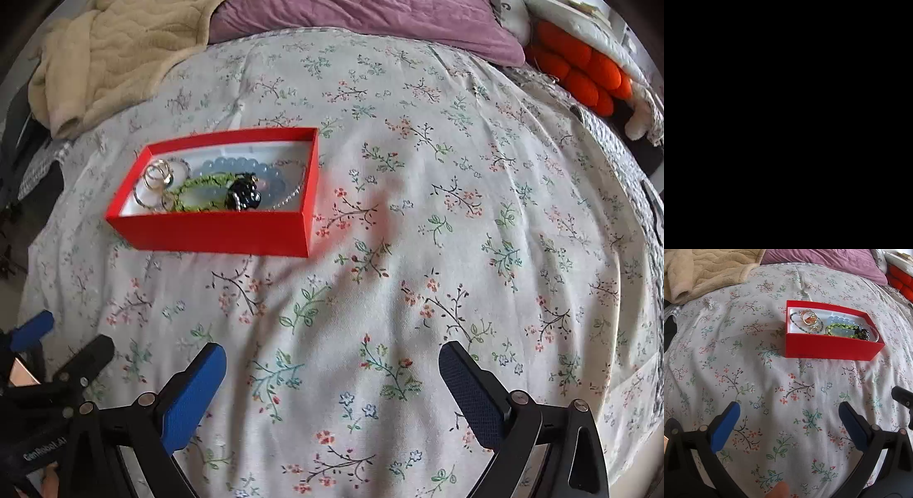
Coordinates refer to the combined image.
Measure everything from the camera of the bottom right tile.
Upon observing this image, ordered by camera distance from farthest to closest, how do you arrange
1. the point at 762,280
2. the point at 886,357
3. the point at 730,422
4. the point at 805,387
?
the point at 762,280
the point at 886,357
the point at 805,387
the point at 730,422

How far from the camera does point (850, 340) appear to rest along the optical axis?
0.509 feet

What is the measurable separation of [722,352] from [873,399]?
299mm

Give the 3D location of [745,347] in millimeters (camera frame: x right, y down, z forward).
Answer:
(-80, -49, 206)

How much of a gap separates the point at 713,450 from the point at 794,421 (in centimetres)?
11.7

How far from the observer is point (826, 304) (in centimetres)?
19.1

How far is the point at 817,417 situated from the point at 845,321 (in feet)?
0.59

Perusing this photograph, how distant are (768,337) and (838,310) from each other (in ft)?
0.49

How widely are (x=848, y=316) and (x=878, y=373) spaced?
0.433 feet

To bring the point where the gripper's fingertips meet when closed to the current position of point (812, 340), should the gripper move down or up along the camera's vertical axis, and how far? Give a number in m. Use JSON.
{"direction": "up", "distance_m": 0.077}

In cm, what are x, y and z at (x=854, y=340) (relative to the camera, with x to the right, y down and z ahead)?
(10.0, -4.9, 15.4)

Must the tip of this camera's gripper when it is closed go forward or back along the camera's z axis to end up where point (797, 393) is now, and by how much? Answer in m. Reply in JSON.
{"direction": "forward", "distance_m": 0.041}

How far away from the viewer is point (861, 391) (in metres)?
0.18

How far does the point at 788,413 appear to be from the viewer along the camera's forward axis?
0.16 m

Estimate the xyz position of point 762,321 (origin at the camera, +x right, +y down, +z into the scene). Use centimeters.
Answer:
(-5.7, -11.2, 23.5)

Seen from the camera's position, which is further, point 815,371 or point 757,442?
point 815,371

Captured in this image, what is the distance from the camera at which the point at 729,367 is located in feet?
0.63

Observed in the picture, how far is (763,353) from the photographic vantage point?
194 millimetres

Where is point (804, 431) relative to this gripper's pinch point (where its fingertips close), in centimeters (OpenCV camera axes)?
(2.1, 4.8, 1.5)

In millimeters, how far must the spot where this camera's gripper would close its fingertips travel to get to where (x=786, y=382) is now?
49

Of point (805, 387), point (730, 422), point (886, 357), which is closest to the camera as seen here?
point (730, 422)

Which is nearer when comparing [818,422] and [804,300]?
[818,422]

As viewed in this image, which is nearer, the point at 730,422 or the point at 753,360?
the point at 730,422

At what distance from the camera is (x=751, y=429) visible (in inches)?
5.85

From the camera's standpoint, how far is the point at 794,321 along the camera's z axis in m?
0.18

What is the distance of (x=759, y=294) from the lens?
292mm

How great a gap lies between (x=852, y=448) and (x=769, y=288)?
1.461 ft
